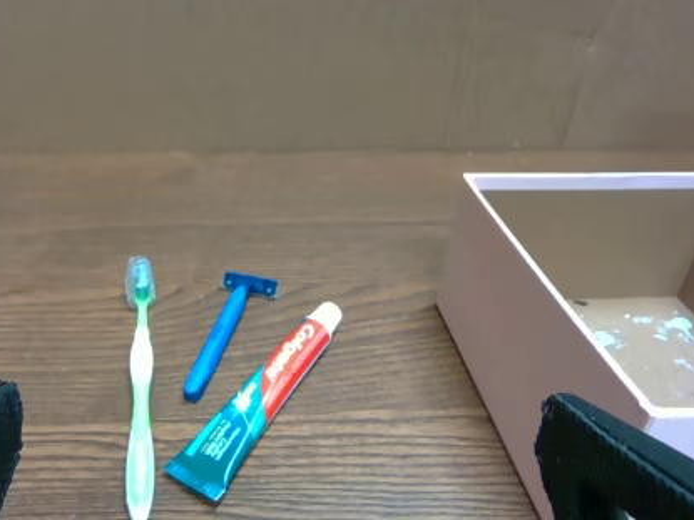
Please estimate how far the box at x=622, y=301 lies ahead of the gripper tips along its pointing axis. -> 0.26 m.
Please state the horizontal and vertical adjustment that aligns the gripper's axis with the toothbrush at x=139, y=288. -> 0.09 m left, 0.13 m down.
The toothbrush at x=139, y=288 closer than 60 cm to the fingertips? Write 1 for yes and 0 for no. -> 1
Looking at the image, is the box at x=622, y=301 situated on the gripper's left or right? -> Right.
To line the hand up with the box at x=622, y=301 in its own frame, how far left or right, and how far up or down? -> 0.25 m right, 0.15 m down.
